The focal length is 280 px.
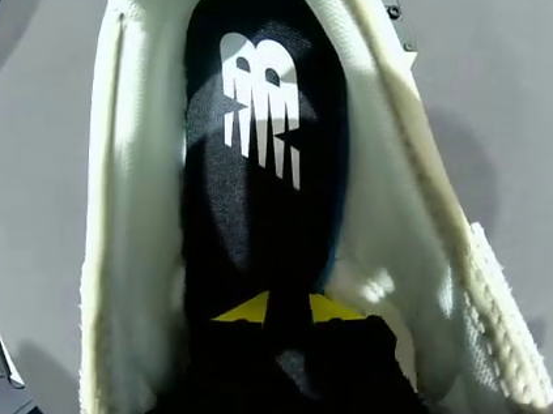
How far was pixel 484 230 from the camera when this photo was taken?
12.9cm

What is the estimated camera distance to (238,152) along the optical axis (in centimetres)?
10.6

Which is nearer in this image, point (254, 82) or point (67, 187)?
point (254, 82)

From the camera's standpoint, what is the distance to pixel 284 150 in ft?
0.348

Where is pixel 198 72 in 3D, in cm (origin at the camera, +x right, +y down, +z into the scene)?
(-3.1, -5.2, 9.7)

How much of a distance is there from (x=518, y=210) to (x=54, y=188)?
0.308m

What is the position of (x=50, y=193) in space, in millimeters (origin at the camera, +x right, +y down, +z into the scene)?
(-158, -7, 146)

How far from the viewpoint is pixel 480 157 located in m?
0.127

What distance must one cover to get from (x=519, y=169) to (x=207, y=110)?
185 mm

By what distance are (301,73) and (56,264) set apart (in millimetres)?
197

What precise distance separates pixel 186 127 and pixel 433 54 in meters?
0.143

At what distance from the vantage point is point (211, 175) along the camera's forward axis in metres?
0.108

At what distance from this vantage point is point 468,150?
0.420 ft

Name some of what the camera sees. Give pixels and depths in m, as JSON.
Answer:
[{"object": "black insole", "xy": [264, 140], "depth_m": 0.105}]

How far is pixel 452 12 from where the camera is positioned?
123 millimetres

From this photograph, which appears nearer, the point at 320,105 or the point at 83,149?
the point at 320,105

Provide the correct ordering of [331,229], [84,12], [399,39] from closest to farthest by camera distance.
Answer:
[399,39] → [331,229] → [84,12]

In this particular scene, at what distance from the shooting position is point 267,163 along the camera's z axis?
0.352 ft
